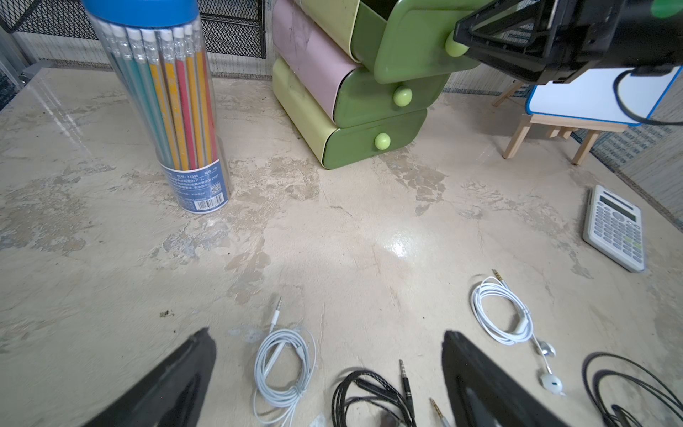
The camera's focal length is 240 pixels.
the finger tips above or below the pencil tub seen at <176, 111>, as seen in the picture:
Below.
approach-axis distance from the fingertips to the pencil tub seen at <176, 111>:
5.7 in.
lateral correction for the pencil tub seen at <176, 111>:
Left.
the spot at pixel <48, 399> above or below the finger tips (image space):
Below.
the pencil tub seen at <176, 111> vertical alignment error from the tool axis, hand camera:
2.6 in up.
